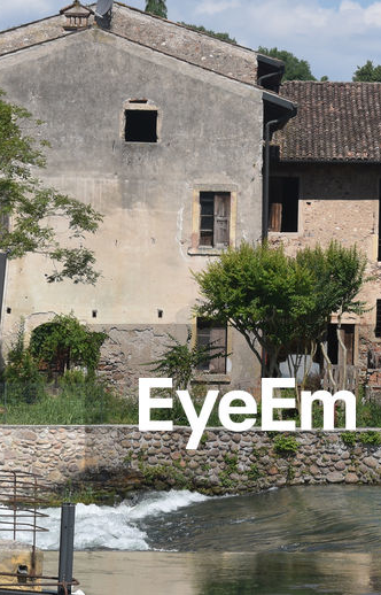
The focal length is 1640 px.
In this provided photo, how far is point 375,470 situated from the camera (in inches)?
1469

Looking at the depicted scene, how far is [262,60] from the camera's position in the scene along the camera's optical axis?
153 feet

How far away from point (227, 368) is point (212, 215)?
4.06 metres

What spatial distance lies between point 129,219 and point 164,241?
1.08 metres

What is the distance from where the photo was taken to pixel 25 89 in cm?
4288

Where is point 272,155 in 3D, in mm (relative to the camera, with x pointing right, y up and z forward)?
(2337, 4021, 47071)

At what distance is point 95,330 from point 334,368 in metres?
6.37

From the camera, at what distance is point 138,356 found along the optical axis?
4275 cm

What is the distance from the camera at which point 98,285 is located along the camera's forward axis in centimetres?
4283

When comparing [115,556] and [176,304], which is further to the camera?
[176,304]

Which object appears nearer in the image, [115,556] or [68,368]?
[115,556]

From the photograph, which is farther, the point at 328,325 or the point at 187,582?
the point at 328,325

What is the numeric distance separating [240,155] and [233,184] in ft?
2.50

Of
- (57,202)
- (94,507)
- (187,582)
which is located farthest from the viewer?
(57,202)

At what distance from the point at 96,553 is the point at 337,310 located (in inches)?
571

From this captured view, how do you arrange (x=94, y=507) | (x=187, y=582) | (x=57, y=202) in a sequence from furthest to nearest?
1. (x=57, y=202)
2. (x=94, y=507)
3. (x=187, y=582)

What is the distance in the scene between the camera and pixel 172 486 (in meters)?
37.1

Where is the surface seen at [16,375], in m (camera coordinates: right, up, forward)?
(-4.35, -1.94, 41.16)

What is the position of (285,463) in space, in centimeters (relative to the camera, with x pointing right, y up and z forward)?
(215, -377, 3723)

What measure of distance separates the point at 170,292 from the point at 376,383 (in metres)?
5.87

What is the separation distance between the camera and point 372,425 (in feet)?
128

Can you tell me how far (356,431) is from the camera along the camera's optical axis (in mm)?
37465

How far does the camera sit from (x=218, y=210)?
43.2 meters
